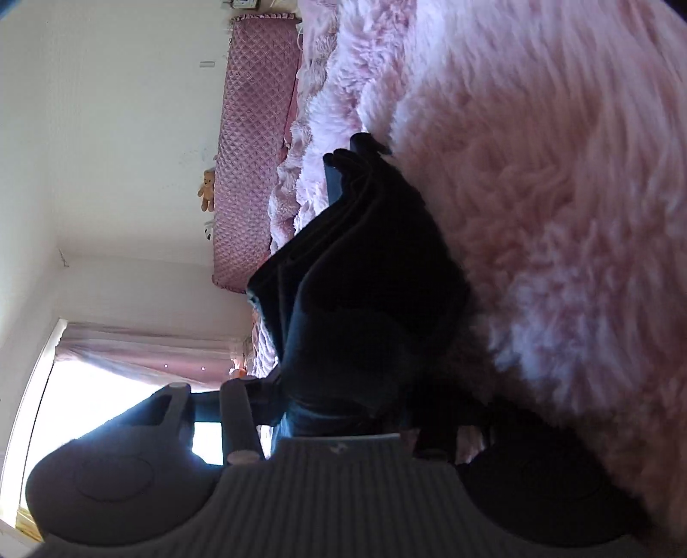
Tell me how far into the scene the spot at pixel (179, 329) sits, measured from the camera.
Answer:
Around 209 cm.
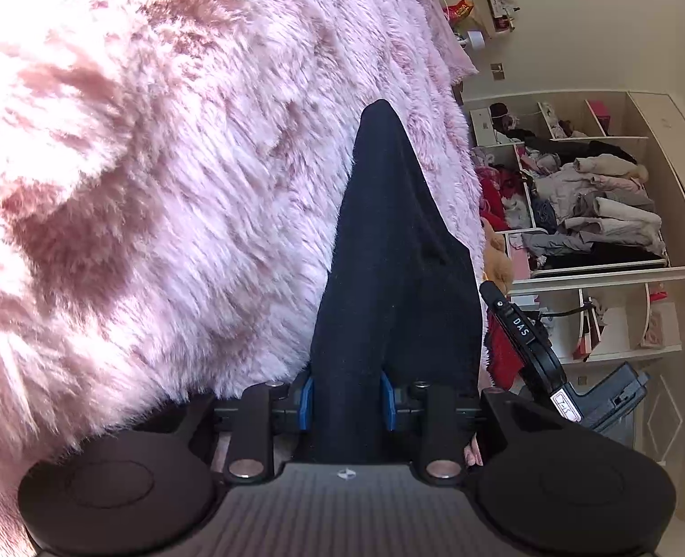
Tell me how far into the scene the spot at pixel (188, 494) sits, measured from the camera.
Answer:
Around 5 cm.
